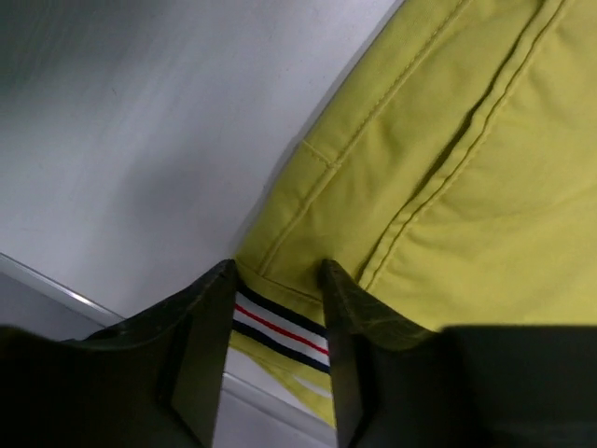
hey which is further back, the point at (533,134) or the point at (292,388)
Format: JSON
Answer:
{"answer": "point at (292,388)"}
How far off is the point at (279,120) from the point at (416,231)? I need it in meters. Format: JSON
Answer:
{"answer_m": 0.064}
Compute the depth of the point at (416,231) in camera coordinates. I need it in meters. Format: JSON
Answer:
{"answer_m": 0.136}
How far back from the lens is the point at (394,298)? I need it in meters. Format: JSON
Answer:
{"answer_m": 0.151}
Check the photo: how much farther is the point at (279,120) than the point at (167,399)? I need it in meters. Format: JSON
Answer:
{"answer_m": 0.055}
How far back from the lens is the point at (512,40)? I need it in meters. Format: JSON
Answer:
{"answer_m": 0.110}
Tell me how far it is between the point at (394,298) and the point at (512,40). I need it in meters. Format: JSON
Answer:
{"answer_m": 0.099}
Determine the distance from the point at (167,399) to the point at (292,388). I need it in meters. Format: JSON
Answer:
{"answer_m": 0.122}
